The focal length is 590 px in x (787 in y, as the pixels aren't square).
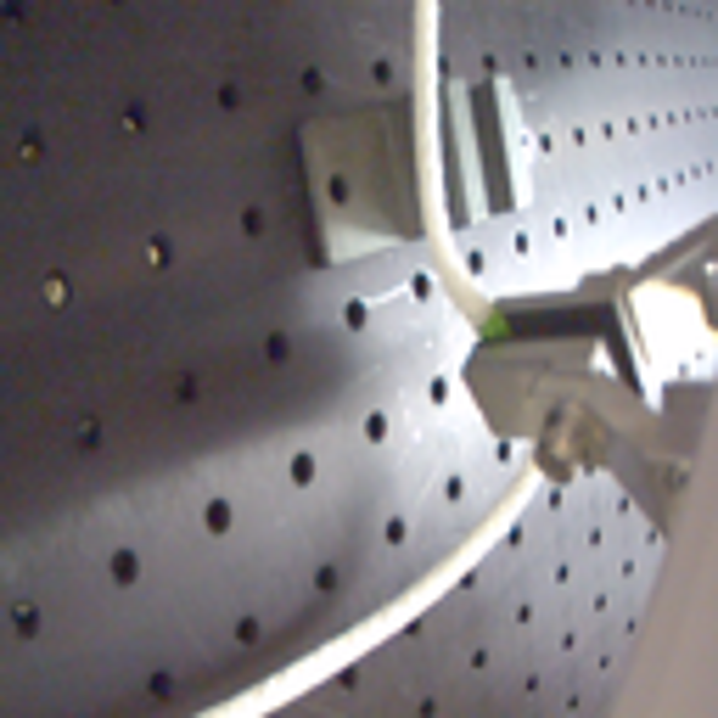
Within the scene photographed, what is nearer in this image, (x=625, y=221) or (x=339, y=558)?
(x=339, y=558)

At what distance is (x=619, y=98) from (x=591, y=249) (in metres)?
0.060

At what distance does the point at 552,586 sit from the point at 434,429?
7.7 centimetres

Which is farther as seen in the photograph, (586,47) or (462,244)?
(586,47)

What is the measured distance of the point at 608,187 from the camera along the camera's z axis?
22.8 centimetres

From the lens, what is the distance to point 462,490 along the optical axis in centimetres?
18.4

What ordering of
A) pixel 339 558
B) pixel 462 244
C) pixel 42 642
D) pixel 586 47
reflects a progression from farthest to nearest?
pixel 586 47, pixel 462 244, pixel 339 558, pixel 42 642

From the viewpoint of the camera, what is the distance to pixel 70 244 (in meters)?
0.118

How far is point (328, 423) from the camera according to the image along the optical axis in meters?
0.156

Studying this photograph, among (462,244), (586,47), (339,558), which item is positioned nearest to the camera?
(339,558)

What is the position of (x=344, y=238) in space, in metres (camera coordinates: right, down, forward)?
(-0.005, -0.025, 0.153)

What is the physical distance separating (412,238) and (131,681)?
0.378 ft

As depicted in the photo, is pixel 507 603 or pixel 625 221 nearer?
pixel 507 603

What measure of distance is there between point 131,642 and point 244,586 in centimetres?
3.1

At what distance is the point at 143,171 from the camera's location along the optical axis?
0.127 m

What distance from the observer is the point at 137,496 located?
0.127m

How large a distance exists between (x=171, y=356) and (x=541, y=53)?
0.158 m

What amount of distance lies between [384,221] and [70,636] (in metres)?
0.113

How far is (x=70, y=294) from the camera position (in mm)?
121

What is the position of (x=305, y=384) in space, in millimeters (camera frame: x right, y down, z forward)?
(-15, 4, 152)

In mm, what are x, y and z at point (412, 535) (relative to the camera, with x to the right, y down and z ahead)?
(14, 39, 173)

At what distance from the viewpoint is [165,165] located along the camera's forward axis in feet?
0.425

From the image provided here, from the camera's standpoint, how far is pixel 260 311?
0.474 feet
